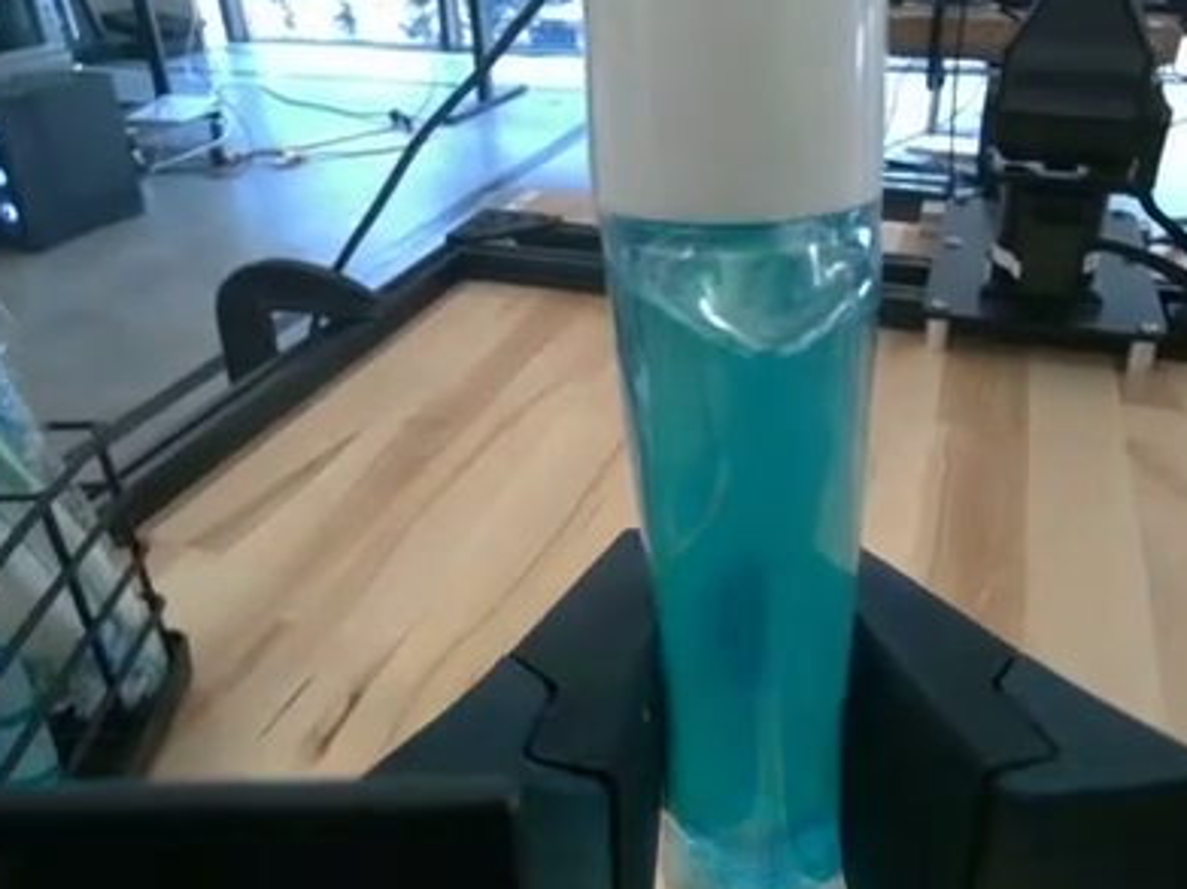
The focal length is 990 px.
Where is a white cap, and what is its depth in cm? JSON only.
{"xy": [739, 4], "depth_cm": 6.0}
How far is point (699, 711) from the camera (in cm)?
7.9
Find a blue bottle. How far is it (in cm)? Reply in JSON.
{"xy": [733, 83], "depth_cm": 6.1}
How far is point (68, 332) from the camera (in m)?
2.49
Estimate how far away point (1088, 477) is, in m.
0.44
